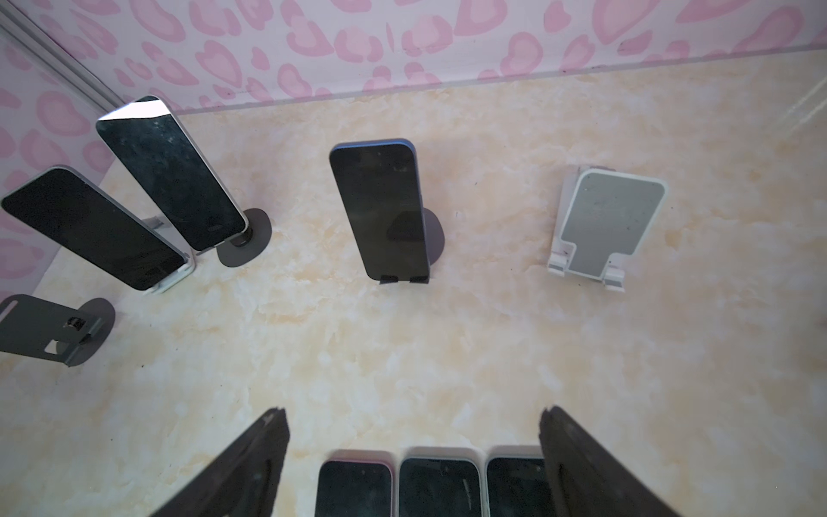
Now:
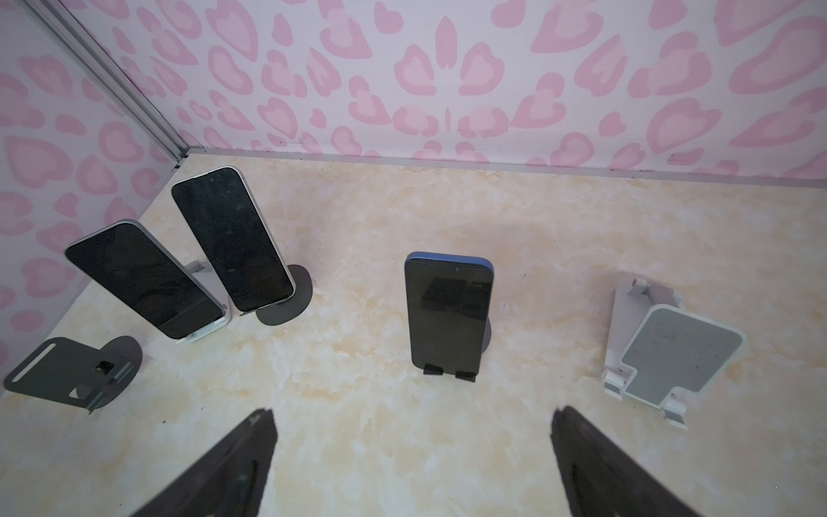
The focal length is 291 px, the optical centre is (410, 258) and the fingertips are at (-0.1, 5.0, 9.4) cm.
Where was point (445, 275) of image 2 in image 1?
[369, 164]
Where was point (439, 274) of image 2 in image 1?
[363, 164]
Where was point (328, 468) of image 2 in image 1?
[298, 380]
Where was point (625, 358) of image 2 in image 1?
[564, 235]
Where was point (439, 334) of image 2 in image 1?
[383, 240]
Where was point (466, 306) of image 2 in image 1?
[398, 198]
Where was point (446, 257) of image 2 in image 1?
[366, 143]
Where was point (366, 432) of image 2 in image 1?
[331, 344]
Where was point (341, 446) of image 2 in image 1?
[308, 360]
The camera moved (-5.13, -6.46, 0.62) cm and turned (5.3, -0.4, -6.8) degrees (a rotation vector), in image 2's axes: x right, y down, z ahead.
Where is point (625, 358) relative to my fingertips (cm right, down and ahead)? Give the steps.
In image 1: (564, 235)
Lens distortion: small, but non-square pixels can throw off triangulation
Depth by eye ≈ 26.7 cm
Right of the camera ≈ 19.8 cm
Down from the camera ≈ 8.5 cm
From the fingertips = (right, down, depth) - fingertips = (19.8, 8.5, 26.7) - (-0.1, 5.0, 9.4) = (19.9, 3.5, 17.3) cm
If I closed now, would that point be between the fingertips? no
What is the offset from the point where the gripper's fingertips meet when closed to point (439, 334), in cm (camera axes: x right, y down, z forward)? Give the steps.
In image 1: (383, 240)
Lens distortion: small, but non-square pixels can throw off triangulation
Depth by eye ≈ 27.7 cm
Right of the camera ≈ 2.7 cm
Down from the camera ≈ 6.7 cm
From the fingertips = (right, down, depth) - fingertips = (2.7, 6.7, 27.7) - (-0.1, 5.0, 9.4) = (2.8, 1.7, 18.3) cm
If I closed now, would that point be between the fingertips? no
